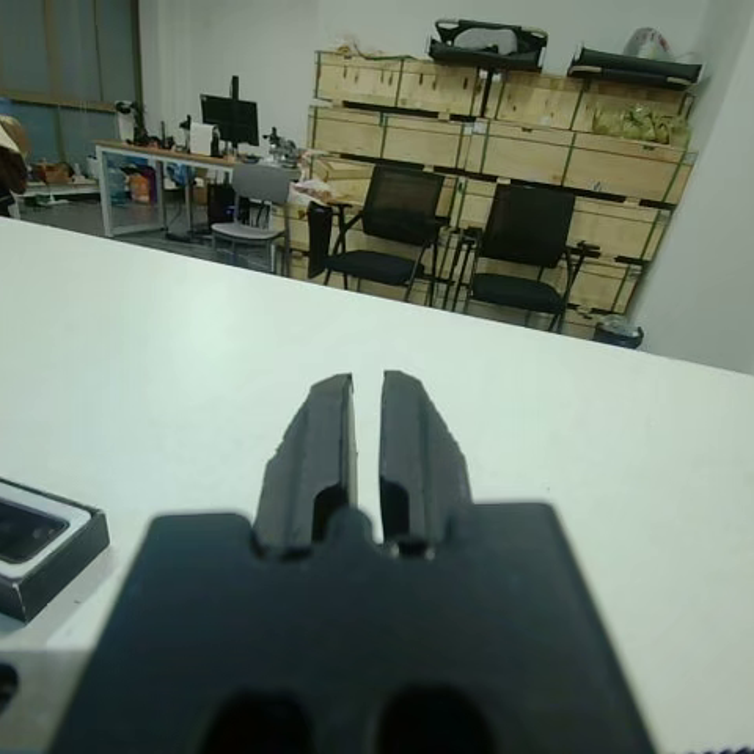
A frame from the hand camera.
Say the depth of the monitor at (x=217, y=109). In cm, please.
360.6 cm
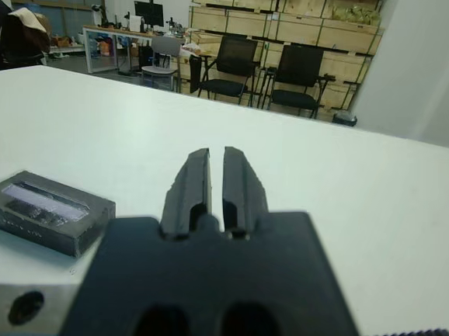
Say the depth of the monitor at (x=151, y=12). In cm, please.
355.4 cm
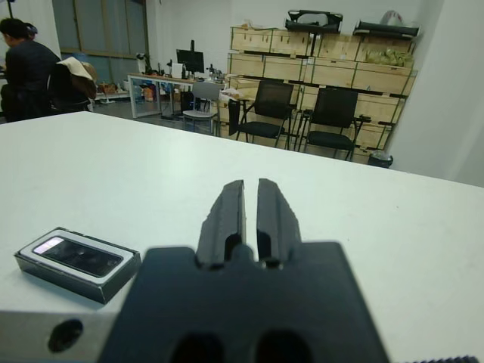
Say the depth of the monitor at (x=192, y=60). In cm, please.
366.7 cm
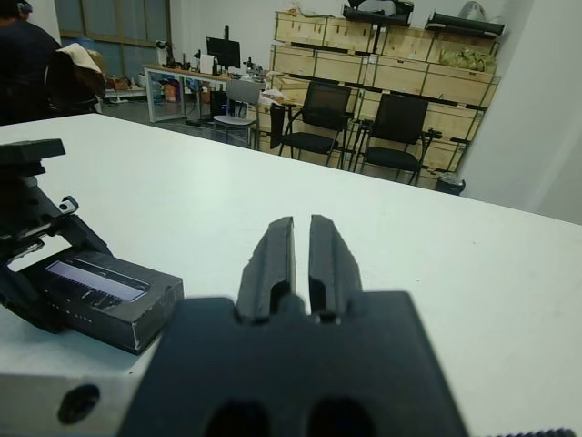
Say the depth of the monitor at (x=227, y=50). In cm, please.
351.9 cm
